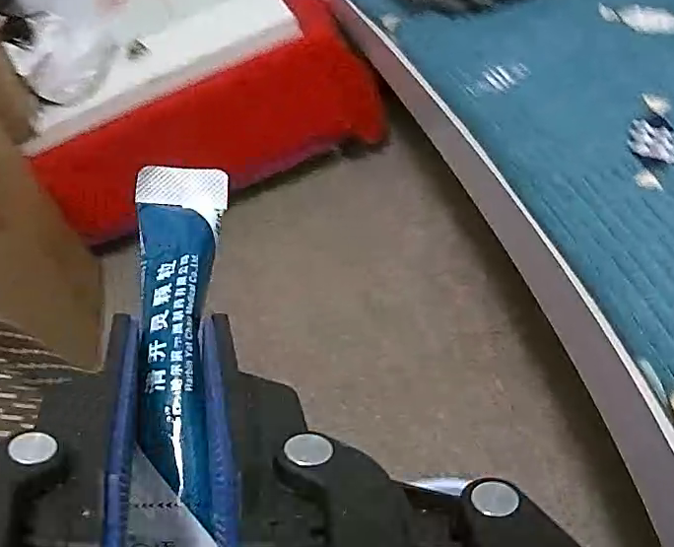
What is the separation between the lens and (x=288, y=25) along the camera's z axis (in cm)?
123.1

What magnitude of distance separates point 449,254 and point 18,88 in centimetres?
101.2

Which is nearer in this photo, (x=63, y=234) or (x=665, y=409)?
(x=665, y=409)

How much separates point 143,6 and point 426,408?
1176 mm

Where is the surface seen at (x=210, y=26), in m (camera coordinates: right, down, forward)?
(-0.287, -0.589, 1.341)

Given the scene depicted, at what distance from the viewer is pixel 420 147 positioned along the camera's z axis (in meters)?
1.446

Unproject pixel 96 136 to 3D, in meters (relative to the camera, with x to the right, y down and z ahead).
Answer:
(-0.520, -0.297, 1.224)

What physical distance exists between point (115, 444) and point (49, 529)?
0.018 metres

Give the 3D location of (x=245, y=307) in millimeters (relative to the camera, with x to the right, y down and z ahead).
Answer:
(-187, 72, 1255)

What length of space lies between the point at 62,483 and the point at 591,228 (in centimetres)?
61.5

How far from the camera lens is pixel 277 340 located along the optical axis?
1.177 metres

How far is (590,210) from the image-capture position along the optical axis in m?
0.615

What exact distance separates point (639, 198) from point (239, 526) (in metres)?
0.640

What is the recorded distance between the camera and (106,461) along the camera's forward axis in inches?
3.05

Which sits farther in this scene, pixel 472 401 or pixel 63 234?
pixel 63 234

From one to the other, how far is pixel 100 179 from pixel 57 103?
0.217m

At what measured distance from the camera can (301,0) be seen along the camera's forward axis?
142.3 centimetres

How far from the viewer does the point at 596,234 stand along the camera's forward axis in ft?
1.948

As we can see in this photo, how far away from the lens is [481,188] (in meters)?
0.826

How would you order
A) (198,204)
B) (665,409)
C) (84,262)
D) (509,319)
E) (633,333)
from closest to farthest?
(198,204) → (665,409) → (633,333) → (509,319) → (84,262)

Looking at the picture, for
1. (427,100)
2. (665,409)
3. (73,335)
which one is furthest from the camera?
(73,335)

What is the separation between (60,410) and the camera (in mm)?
87

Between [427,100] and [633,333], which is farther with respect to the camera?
[427,100]
